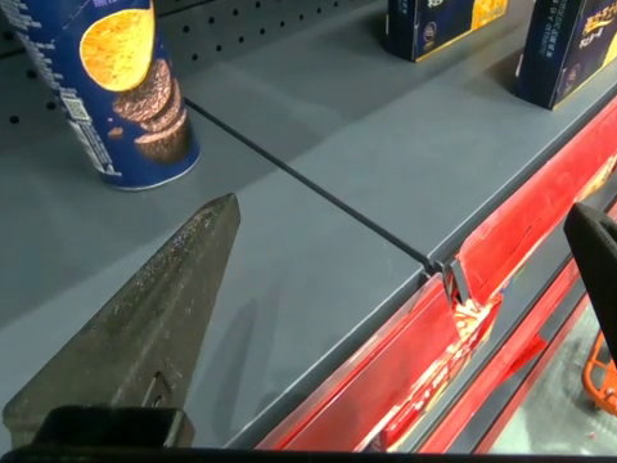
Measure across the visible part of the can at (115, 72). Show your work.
Actual span ≈ 6.3 cm
Endpoints: (62, 103), (163, 45)
Span in the image = sqrt((163 - 62)^2 + (103 - 45)^2) = 116 px
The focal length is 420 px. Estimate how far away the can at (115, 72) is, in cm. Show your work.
Depth = focal length * actual span / span in the image = 420 * 6.3 / 116 = 22.8 cm
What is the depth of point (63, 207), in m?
0.255
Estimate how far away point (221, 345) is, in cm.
19.9
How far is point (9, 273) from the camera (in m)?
0.222
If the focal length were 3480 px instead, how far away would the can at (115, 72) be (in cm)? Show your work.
Depth = focal length * actual span / span in the image = 3480 * 6.3 / 116 = 189.0 cm
